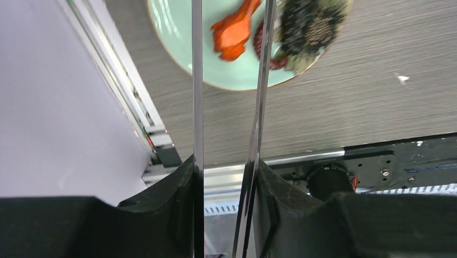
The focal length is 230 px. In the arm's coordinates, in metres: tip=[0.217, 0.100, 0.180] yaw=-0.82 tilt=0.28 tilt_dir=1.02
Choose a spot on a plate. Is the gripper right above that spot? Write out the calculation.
Plate: pixel (230, 75)
Going straight down, the gripper lands at: (236, 74)
Gap right in the picture ≈ -0.006 m
Gap up in the picture ≈ -0.002 m
Picture right, in the arm's axes = (cos(yaw), sin(yaw)) = (cos(-0.82), sin(-0.82)) = (0.682, -0.731)
Picture up, in the arm's axes = (-sin(yaw), cos(yaw)) = (0.731, 0.682)
Move = gap right × picture right + gap up × picture up = -0.006 × (0.682, -0.731) + (-0.002) × (0.731, 0.682) = (-0.006, 0.003) m
New position = tip + move = (0.217, 0.100) + (-0.006, 0.003) = (0.211, 0.103) m
Distance to move = √((-0.006)² + 0.003²) = 0.007 m
Lined up (within 0.02 m)? 0.007 < 0.02, so yes
